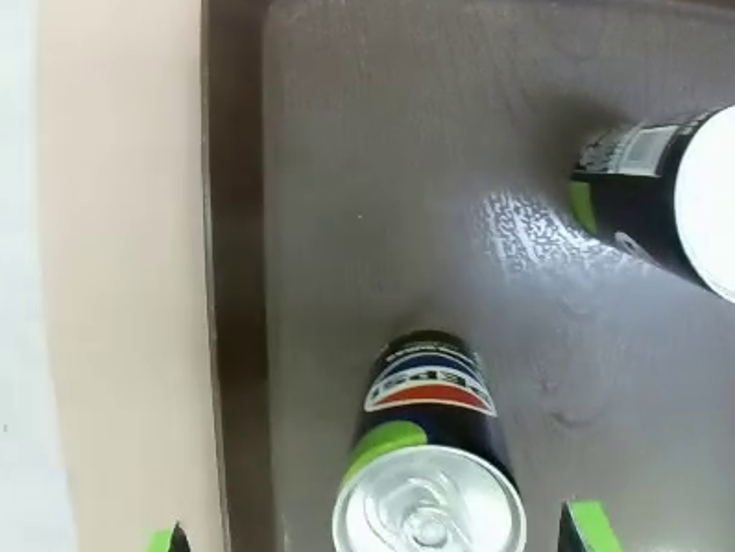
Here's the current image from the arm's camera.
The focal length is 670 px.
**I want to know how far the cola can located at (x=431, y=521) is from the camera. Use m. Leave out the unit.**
0.171

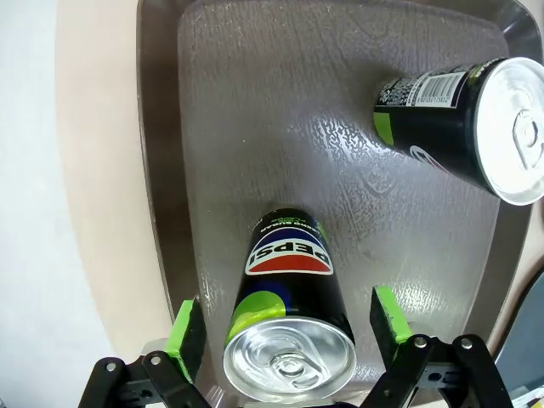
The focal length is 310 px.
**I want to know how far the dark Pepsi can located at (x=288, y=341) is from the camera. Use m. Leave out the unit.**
0.106

